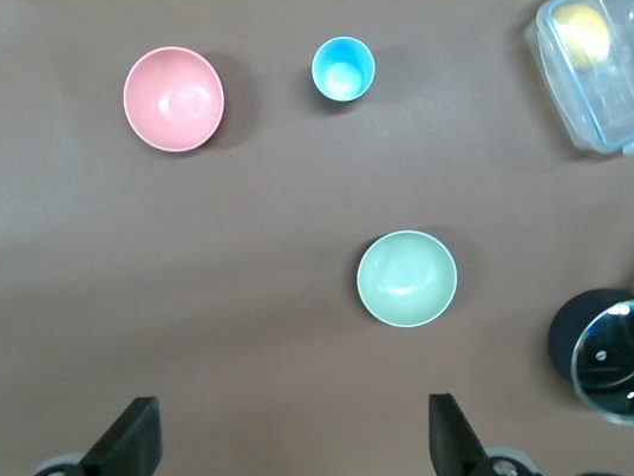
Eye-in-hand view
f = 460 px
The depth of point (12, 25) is 651 mm.
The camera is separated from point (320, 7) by 616 mm.
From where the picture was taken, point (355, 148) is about 644 mm away.
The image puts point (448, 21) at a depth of 607 mm.
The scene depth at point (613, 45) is 553 mm.
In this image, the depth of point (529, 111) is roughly 618 mm.
